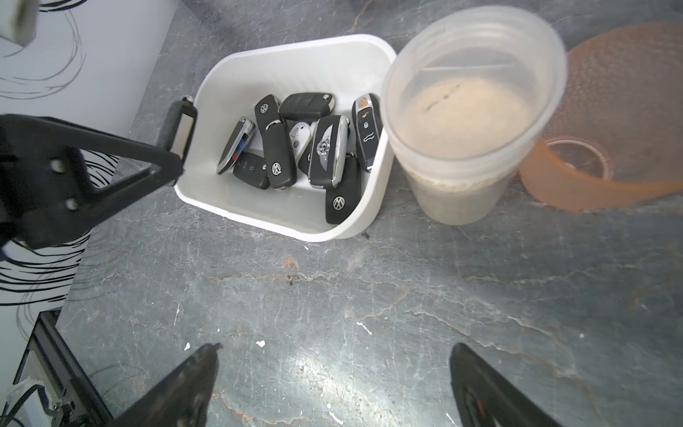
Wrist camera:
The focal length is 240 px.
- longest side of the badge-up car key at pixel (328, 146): 6.8 cm
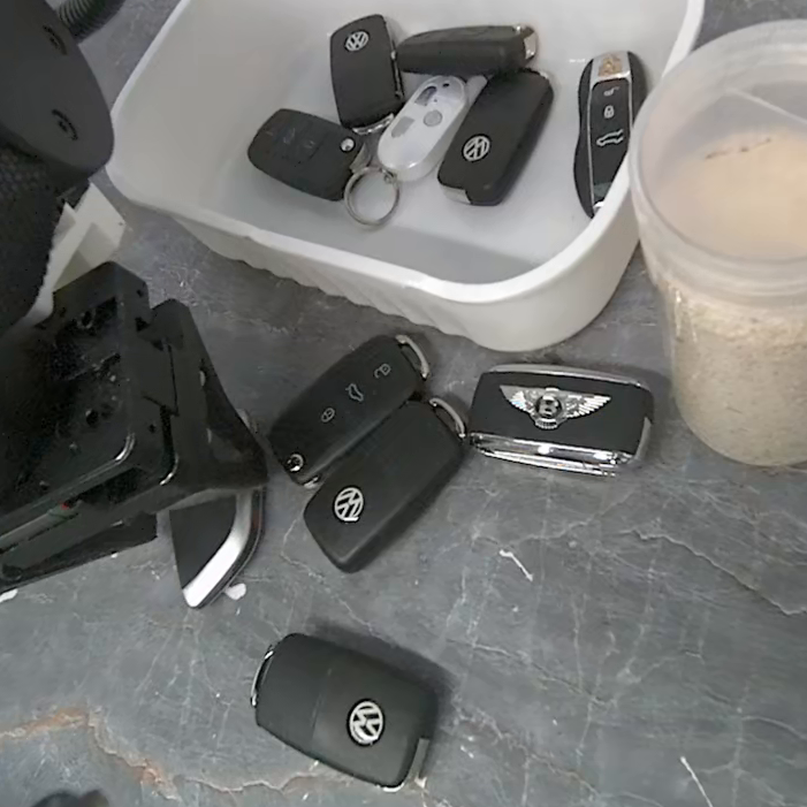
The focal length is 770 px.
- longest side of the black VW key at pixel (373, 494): 7.0 cm
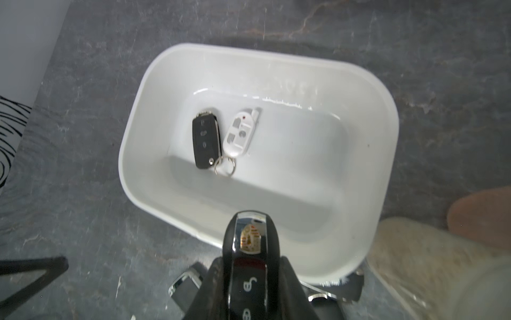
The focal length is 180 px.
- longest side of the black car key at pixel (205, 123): 6.7 cm
